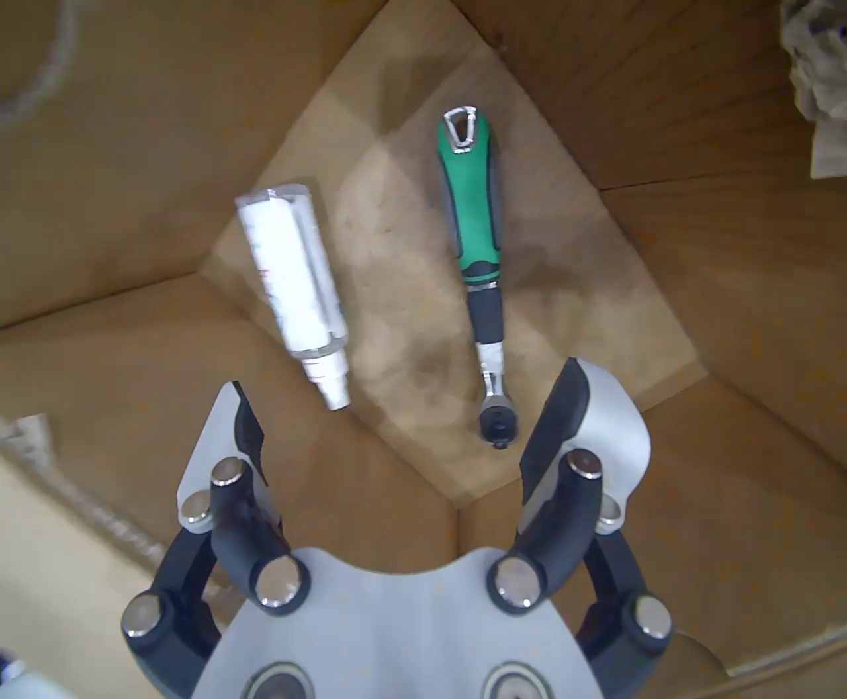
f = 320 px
### 0.02 m of clearance, enough for the bottle at (278, 219)?
[1] Yes
[2] No
2

### Length of the bottle at (278, 219)?
[1] 0.034 m
[2] 0.147 m
[3] 0.071 m
2

### Measure the straight-line distance from the screwdriver at (466, 149) to the bottle at (278, 219).
[1] 0.185 m
[2] 0.105 m
[3] 0.059 m
[4] 0.328 m
2

